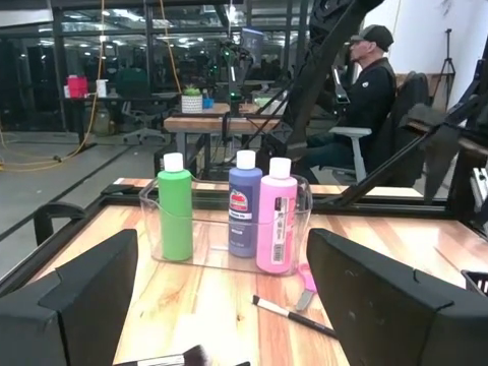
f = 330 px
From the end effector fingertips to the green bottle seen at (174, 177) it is 36.1 cm.
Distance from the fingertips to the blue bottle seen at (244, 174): 36.7 cm.
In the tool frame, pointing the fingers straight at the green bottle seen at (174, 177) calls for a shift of 4.6 cm to the left and 9.2 cm down.
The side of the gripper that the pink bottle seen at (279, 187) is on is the right.
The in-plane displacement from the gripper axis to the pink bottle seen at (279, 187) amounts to 9.5 cm to the right and 9.5 cm down.
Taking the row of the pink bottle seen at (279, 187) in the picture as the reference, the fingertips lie below it.
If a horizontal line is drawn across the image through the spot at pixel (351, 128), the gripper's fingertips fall below it.
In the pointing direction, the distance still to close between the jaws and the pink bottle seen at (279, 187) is 31.4 cm.
